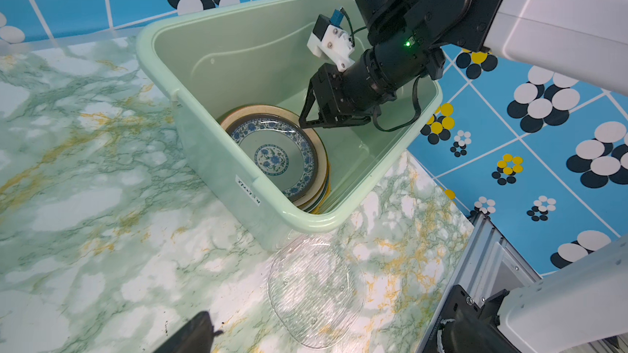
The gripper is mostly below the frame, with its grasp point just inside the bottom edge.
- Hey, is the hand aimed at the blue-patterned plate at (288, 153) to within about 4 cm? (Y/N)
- N.
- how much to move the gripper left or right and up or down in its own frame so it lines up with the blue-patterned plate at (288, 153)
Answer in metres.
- 0.066 m left / 0.053 m down.
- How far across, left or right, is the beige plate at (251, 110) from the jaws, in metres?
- 0.124 m left.
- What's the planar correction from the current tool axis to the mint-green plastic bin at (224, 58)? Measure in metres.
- 0.133 m left / 0.080 m up.
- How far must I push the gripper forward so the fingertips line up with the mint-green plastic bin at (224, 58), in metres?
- 0.290 m.
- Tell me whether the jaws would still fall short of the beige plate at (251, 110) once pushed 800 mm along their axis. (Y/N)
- N.
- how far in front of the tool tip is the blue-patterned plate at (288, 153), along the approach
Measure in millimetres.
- 321 mm.
